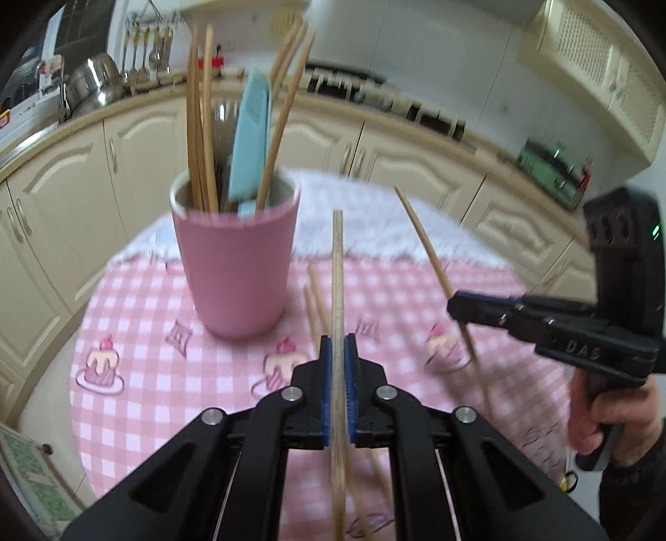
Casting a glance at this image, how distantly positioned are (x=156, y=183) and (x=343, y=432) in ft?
4.038

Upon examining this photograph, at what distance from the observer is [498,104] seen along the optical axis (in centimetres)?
82.2

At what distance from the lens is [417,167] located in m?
0.703

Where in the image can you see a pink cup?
(239, 266)

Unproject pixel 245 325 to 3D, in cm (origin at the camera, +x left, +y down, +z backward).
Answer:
(6.5, 3.4, -17.5)

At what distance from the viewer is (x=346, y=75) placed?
0.693 metres

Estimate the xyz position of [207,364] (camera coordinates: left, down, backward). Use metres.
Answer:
(0.095, 0.063, -0.164)

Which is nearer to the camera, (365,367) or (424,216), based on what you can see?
(365,367)

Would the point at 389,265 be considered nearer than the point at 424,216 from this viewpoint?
Yes

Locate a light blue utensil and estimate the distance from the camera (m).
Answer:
(250, 137), 0.147 m

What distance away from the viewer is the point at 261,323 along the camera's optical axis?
18.4cm

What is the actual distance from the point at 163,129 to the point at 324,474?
1218 millimetres

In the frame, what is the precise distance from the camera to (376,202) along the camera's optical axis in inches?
14.97

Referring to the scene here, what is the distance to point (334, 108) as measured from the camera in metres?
0.670

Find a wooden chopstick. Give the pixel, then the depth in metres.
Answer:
(338, 271), 0.145 metres

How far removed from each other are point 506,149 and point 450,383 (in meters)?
1.290

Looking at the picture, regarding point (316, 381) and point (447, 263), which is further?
point (447, 263)

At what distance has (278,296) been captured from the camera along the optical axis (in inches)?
7.19

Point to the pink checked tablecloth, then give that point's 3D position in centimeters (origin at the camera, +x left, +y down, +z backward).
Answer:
(146, 316), at (16.1, 3.3, -17.2)

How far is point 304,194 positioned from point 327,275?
0.154m

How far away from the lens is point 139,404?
125 millimetres
